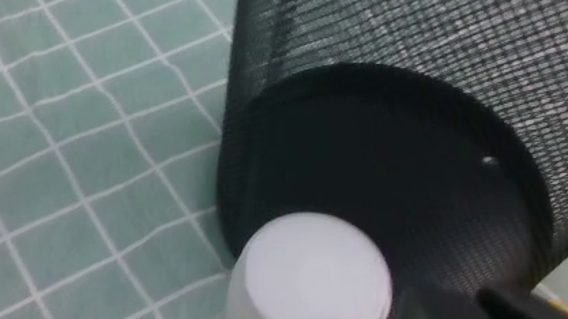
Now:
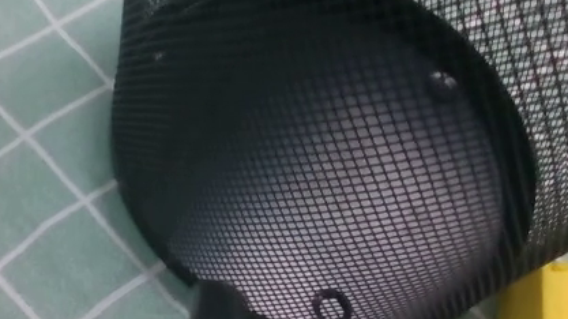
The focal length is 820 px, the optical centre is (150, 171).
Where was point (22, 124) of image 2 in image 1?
[155, 160]
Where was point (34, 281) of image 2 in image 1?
[145, 266]
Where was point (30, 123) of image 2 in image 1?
[161, 159]
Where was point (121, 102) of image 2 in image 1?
[220, 145]
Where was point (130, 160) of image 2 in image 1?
[223, 188]
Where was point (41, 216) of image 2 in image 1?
[157, 223]
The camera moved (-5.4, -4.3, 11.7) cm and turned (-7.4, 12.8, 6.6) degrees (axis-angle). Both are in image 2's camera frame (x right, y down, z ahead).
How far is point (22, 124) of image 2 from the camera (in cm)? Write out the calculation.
Match in image 1: (155, 160)
Lens distortion: small
Corrected for the turn = (155, 160) rotated by (7.4, -12.8, -6.6) degrees = (-39, 62)
Parallax in y = 62 - 124 = -62 px
Pixels from centre = 62 - 171 = -109 px
Depth = (focal length * move down - pixels from centre * move ahead) / parallax = (820 * (-4.3) - (-109) * 11.7) / (-62) = (-3526 - (-1275.3)) / (-62) = -2250.7 / (-62) = 36.3 cm
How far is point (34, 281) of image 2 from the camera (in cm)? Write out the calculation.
Match in image 1: (145, 266)
Lens distortion: small
Corrected for the turn = (145, 266) rotated by (7.4, -12.8, -6.6) degrees = (-36, 171)
Parallax in y = 171 - 281 = -110 px
Pixels from centre = 171 - 171 = 0 px
Depth = (focal length * move down - pixels from centre * move ahead) / parallax = (820 * (-4.3) - 0 * 11.7) / (-110) = (-3526 - 0) / (-110) = -3526 / (-110) = 32.1 cm
